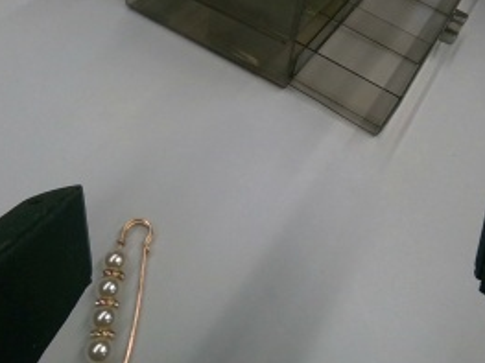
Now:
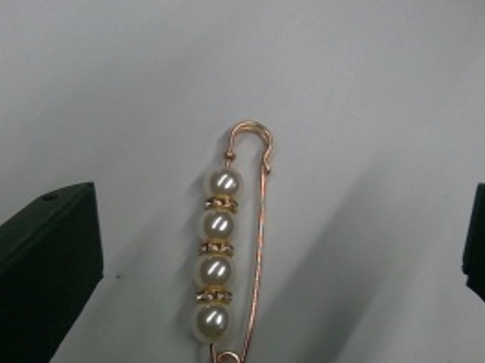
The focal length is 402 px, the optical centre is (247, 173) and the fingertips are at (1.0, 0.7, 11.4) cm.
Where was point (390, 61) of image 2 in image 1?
[244, 168]
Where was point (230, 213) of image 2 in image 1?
[117, 280]
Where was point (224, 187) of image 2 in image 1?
[114, 262]
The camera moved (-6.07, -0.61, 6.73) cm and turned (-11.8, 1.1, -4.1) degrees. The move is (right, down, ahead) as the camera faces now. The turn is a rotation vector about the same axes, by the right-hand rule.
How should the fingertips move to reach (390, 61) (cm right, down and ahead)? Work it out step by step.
Match in image 1: (244, 168)
Lens distortion: small
With the camera's turn undone = (244, 168) rotated by (11.8, -1.1, 4.1) degrees = (239, 83)
Shift in x = 239 - 390 = -151 px
Pixels from centre = 239 - 247 = -8 px
Depth = (focal length × move right - pixels from centre × move ahead) / shift = (402 × (-6.07) - (-8) × 6.73) / (-151) = (-2440.14 - (-53.84)) / (-151) = -2386.3 / (-151) = 15.8 cm
Right of the camera = (x - centre x) × depth / focal length = (390 - 247) × 15.8 / 402 = 5.6 cm
Down from the camera = (y - centre y) × depth / focal length = (61 - 173) × 15.8 / 402 = -4.4 cm
Offset = (right, down, depth) - fingertips = (5.6, -4.4, 15.8) - (1.0, 0.7, 11.4) = (4.6, -5.1, 4.4) cm
Between the fingers? no
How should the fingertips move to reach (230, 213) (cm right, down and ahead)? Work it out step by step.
Match in image 1: (117, 280)
Lens distortion: small
With the camera's turn undone = (117, 280) rotated by (11.8, -1.1, 4.1) degrees = (108, 186)
Shift in x = 108 - 230 = -122 px
Pixels from centre = 108 - 247 = -139 px
Depth = (focal length × move right - pixels from centre × move ahead) / shift = (402 × (-6.07) - (-139) × 6.73) / (-122) = (-2440.14 - (-935.47)) / (-122) = -1504.67 / (-122) = 12.3 cm
Right of the camera = (x - centre x) × depth / focal length = (230 - 247) × 12.3 / 402 = -0.5 cm
Down from the camera = (y - centre y) × depth / focal length = (213 - 173) × 12.3 / 402 = 1.2 cm
Offset = (right, down, depth) - fingertips = (-0.5, 1.2, 12.3) - (1.0, 0.7, 11.4) = (-1.5, 0.5, 0.9) cm
Between the fingers? maybe
